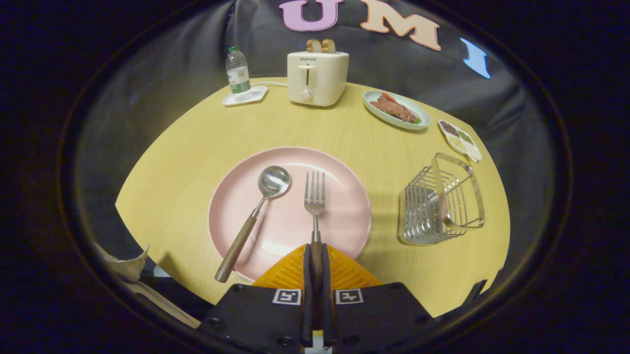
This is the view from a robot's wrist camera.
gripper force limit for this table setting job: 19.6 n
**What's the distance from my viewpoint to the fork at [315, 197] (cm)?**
Its depth is about 21.0cm.

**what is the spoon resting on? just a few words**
the pink plate

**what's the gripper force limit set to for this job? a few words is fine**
19.6 n

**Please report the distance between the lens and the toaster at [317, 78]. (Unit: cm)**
29.2cm or so.

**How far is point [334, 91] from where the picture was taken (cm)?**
Its depth is about 33.1cm.

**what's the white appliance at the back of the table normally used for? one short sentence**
it's used for toasting bread.

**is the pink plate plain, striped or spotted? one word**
plain

